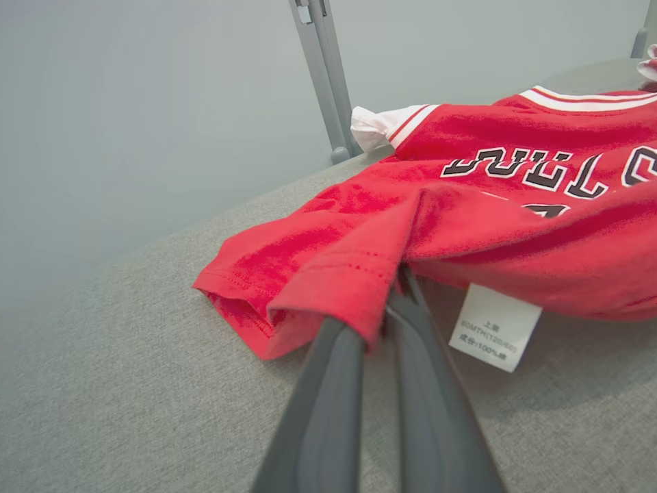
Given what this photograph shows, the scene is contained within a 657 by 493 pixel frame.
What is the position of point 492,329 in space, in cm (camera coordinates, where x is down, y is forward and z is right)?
(3.1, 12.0, 6.1)

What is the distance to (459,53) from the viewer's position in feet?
2.131

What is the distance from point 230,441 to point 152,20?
529 mm

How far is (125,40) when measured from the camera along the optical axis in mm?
458

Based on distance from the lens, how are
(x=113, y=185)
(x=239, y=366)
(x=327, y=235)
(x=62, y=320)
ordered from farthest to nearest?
1. (x=113, y=185)
2. (x=62, y=320)
3. (x=327, y=235)
4. (x=239, y=366)

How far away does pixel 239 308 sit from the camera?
0.229m

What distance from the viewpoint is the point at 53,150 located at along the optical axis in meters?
0.503

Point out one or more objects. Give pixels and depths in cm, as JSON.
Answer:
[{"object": "metal frame post", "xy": [324, 76], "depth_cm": 57.9}, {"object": "white label", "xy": [494, 327], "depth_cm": 11.9}]

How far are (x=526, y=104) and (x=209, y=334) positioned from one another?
1.043 feet

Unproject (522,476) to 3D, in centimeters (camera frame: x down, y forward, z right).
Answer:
(9.7, 13.2, 8.1)

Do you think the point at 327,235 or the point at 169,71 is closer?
the point at 327,235

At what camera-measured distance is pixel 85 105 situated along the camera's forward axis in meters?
0.484

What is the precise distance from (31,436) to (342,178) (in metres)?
0.299

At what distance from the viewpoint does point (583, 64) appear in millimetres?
786

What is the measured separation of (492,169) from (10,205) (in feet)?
2.175

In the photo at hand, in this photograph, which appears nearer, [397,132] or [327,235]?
[327,235]

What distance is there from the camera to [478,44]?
25.67 inches

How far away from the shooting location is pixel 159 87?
50.4cm
